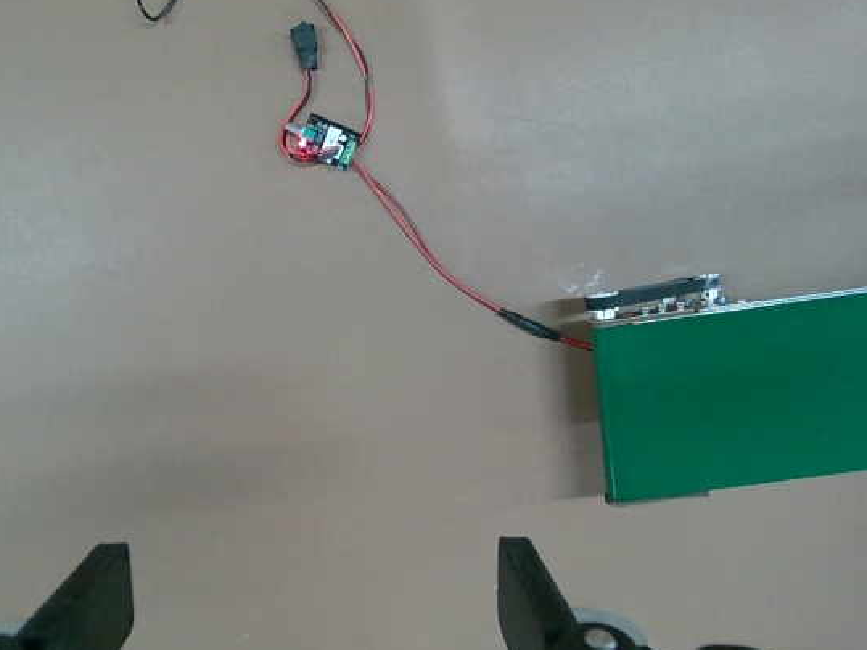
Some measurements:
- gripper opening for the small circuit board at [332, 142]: 3.3 centimetres
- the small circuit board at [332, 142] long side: 5.0 centimetres
